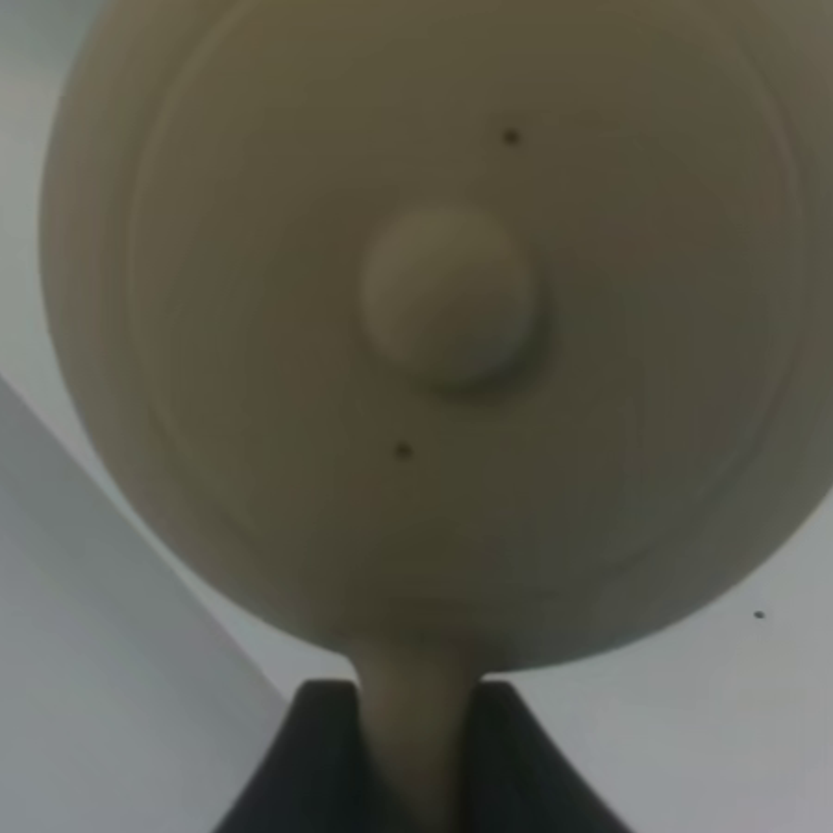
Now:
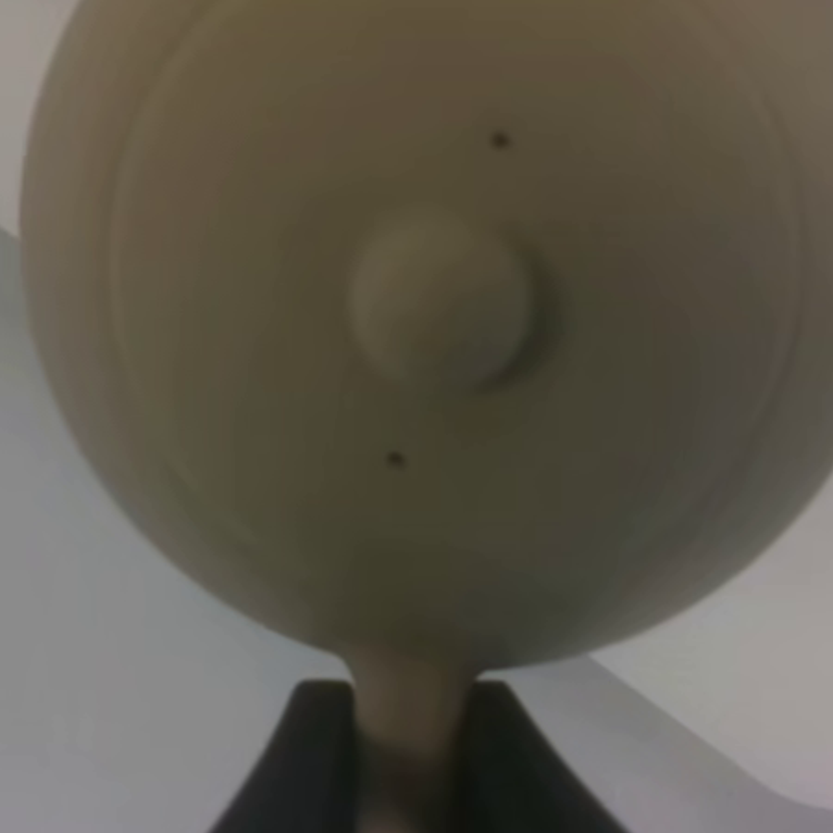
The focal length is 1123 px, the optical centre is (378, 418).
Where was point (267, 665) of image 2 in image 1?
[95, 815]
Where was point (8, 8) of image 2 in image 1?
[23, 83]
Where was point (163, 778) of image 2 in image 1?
out of view
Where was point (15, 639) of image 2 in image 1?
out of view
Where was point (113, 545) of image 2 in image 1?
out of view
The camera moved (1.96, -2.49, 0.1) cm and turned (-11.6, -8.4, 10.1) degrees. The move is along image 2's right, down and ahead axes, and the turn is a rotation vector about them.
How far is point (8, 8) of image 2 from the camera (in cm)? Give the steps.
Match in image 1: (23, 83)
Lens distortion: small
With the camera's turn undone = (23, 83) rotated by (11.6, 8.4, -10.1) degrees = (102, -105)
Shift in y = -105 - 8 = -113 px
Pixels from centre = -105 - 418 = -523 px
Depth = (focal length * move down - pixels from centre * move ahead) / shift = (1123 * (-2.49) - (-523) * 0.1) / (-113) = (-2796.27 - (-52.3)) / (-113) = -2743.97 / (-113) = 24.3 cm
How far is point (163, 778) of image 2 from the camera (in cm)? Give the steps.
Match in image 1: out of view, so can't triangulate
Estimated depth ≈ 36.6 cm
